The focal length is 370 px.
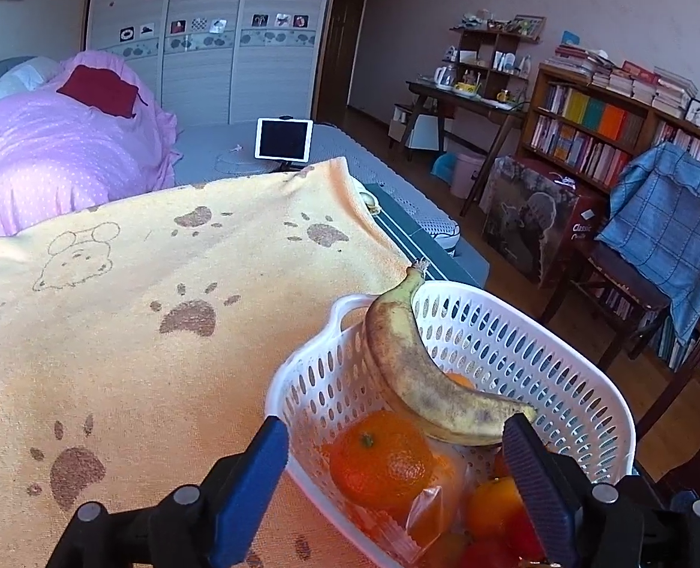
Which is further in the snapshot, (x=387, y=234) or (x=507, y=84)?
(x=507, y=84)

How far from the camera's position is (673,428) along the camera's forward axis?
3.220ft

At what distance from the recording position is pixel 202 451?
190 millimetres

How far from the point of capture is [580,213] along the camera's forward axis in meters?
1.470

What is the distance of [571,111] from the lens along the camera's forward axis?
170.5 cm

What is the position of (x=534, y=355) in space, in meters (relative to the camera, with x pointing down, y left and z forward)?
(0.043, -0.115, 0.207)

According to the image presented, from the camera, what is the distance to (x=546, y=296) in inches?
64.37

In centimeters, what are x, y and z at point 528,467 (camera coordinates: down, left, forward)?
(4.9, -4.7, 8.2)

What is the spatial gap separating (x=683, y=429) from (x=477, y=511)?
5.314ft

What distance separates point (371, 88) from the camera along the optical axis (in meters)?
4.311

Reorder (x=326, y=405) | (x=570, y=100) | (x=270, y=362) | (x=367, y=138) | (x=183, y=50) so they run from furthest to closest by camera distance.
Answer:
1. (x=367, y=138)
2. (x=183, y=50)
3. (x=570, y=100)
4. (x=270, y=362)
5. (x=326, y=405)

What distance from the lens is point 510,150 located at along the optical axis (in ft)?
7.092

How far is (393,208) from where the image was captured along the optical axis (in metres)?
0.484

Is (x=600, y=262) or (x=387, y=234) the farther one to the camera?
(x=600, y=262)

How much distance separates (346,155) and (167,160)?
2.892 feet

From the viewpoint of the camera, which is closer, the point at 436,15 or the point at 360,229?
the point at 360,229

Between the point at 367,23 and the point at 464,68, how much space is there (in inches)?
104.88

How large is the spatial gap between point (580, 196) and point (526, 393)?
159.9cm

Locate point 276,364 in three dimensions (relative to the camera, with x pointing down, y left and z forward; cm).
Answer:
(5.4, 5.1, 24.6)

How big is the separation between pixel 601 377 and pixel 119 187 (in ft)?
3.794

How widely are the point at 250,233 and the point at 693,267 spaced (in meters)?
1.543

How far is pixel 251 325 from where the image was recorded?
26.9cm

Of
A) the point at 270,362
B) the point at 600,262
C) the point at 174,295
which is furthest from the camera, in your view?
the point at 600,262
